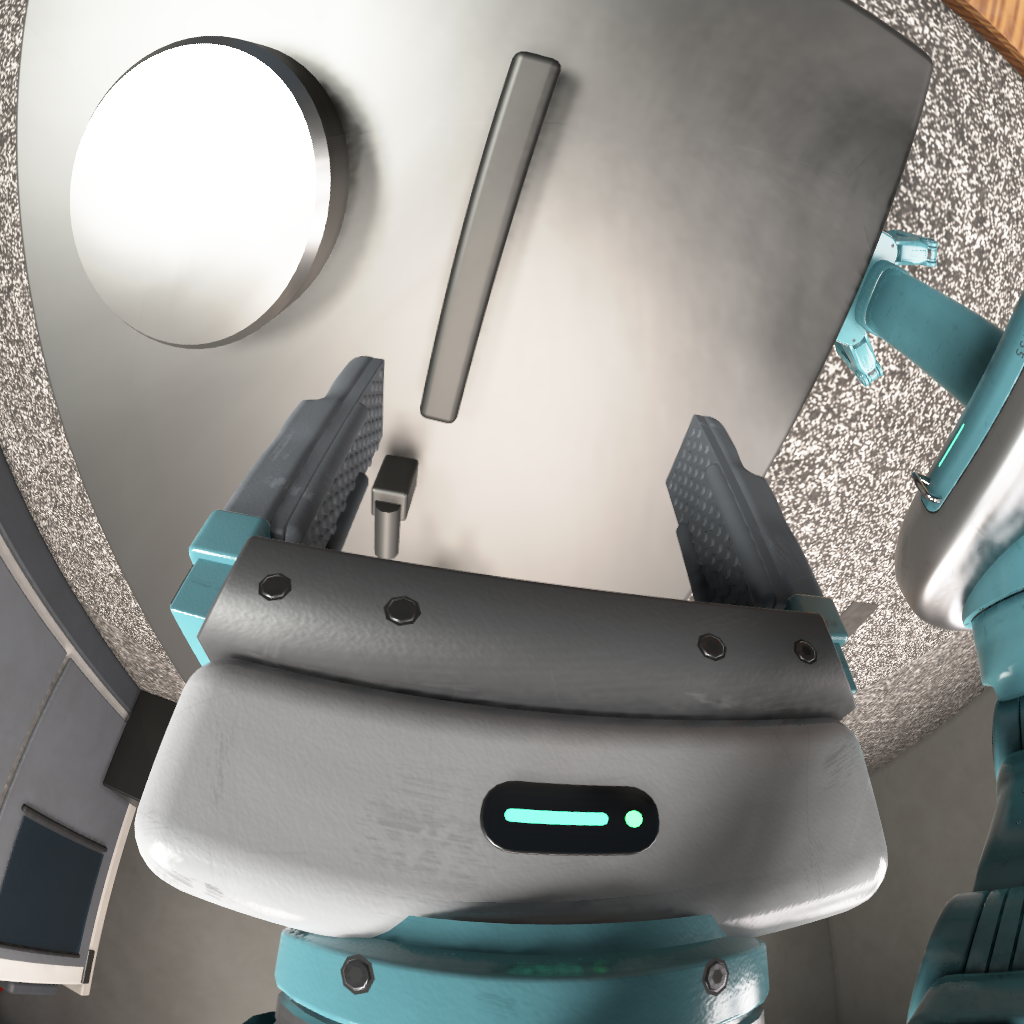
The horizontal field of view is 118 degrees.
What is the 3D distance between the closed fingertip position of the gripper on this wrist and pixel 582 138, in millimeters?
295

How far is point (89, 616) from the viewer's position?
230.7 cm

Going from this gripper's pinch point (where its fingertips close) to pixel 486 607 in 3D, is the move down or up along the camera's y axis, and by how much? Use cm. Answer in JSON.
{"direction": "down", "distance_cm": 4.0}

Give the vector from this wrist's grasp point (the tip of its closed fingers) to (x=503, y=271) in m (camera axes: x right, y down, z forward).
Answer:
(-0.014, -0.168, 0.222)

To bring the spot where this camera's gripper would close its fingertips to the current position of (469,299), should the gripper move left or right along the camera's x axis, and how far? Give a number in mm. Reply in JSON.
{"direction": "left", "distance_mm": 40}

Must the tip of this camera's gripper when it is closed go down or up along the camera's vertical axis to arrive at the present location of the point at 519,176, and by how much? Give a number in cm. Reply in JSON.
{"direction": "up", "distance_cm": 21.0}

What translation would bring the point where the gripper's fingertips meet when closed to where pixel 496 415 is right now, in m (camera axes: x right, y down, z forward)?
(-0.022, -0.063, 0.312)

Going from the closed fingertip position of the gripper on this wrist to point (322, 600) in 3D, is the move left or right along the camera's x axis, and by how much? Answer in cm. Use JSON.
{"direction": "left", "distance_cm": 3.2}

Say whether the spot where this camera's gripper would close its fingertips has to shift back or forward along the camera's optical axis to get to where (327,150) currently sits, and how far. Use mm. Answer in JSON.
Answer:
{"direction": "forward", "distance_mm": 120}

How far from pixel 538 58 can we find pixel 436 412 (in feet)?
0.995

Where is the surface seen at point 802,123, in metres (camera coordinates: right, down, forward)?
(0.232, -0.310, 0.262)

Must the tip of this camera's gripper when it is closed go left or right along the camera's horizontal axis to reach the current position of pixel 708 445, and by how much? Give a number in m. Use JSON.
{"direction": "right", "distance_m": 0.048}

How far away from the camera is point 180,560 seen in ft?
2.064

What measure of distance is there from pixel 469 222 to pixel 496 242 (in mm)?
25

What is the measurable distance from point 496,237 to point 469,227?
0.021m

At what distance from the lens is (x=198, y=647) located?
0.234ft

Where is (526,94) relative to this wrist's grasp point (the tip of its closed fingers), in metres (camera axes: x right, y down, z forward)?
(0.003, -0.257, 0.105)

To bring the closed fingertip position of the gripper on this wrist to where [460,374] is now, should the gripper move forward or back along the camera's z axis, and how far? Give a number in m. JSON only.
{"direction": "forward", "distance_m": 0.254}

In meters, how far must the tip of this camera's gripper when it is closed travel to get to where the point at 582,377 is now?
0.303

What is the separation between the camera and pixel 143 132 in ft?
0.753
